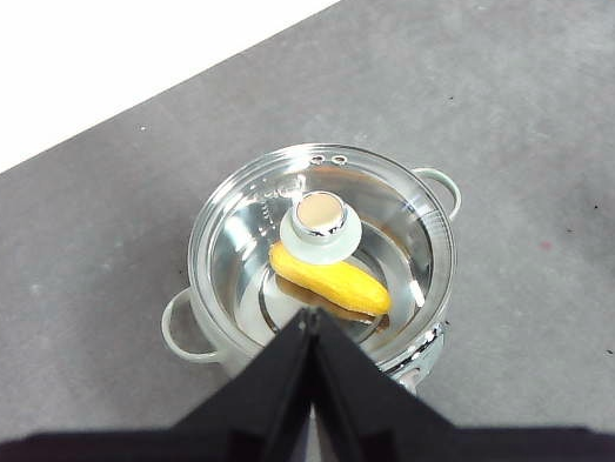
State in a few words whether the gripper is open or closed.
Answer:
It looks closed.
Is the spot at 331,280 further back in the scene than the spot at pixel 438,424? Answer yes or no.
Answer:
yes
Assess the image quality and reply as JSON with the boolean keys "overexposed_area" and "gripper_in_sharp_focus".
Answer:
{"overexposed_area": true, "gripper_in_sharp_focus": false}
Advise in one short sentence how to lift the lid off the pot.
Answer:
Grasp the round knob at the center of the lid and lift it straight up.
